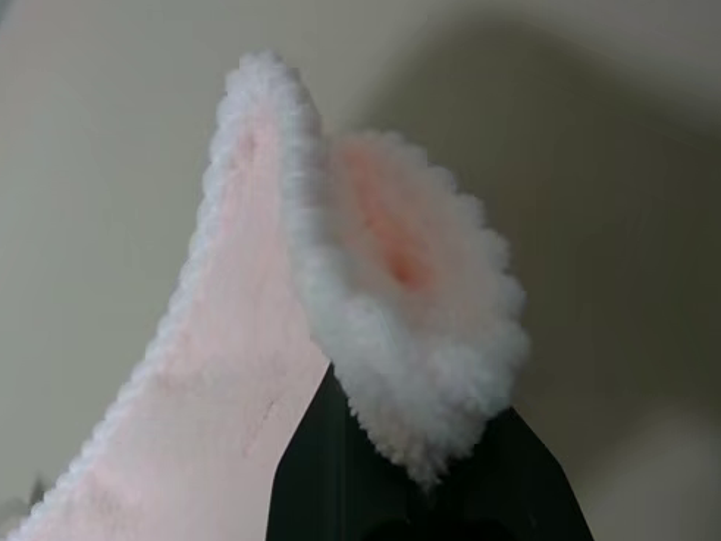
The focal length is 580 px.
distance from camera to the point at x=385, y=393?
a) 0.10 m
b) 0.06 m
b)
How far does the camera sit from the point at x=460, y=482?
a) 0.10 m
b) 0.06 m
b)
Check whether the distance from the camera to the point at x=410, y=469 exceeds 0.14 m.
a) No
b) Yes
a)
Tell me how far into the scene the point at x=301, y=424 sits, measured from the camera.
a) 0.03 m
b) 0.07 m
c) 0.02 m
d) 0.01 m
b)
